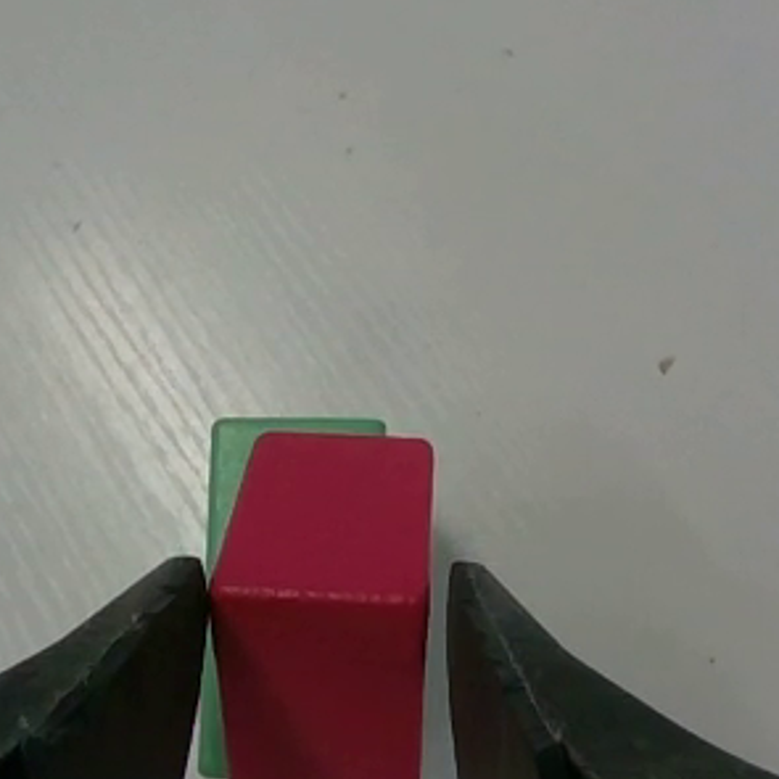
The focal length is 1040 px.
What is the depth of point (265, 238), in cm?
26.4
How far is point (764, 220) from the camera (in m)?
0.258
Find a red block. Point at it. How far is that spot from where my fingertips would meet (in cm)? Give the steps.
Where the fingertips would meet: at (320, 585), depth ≈ 14.9 cm
Red block: at (323, 571), depth ≈ 14.3 cm
Forward = object depth − fingertip depth = 14.3 − 14.9 = -0.6 cm
Right of the fingertips ≈ 0.1 cm
Down from the fingertips ≈ -0.3 cm
Total distance = √(forward² + right² + down²) = √((-0.6)² + 0.1² + (-0.3)²) = 0.7 cm
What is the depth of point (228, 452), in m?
0.186
